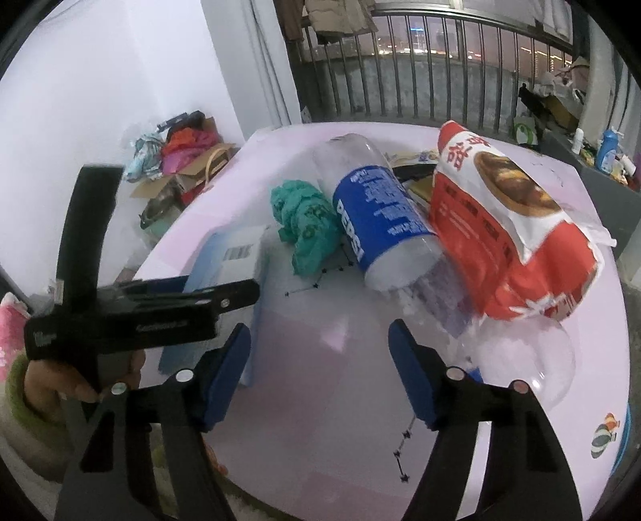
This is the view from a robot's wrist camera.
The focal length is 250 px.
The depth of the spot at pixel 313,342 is 7.2 inches.
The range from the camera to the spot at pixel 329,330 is 7.3 inches.
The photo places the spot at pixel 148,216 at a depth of 35.7 inches.
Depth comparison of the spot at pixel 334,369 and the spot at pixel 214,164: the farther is the spot at pixel 214,164.
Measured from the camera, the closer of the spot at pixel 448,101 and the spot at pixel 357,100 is the spot at pixel 448,101.
